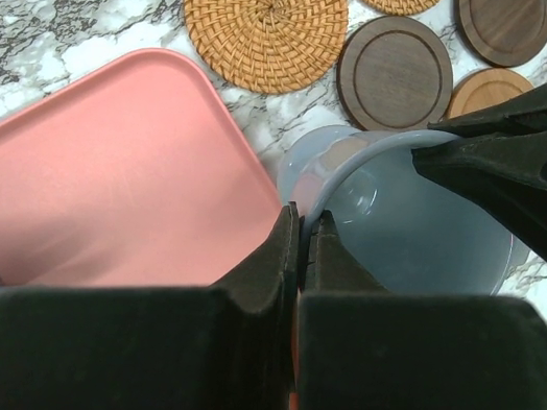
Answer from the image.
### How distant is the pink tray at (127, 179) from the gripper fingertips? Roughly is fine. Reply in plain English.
The gap between the jaw tips and the pink tray is about 158 millimetres.

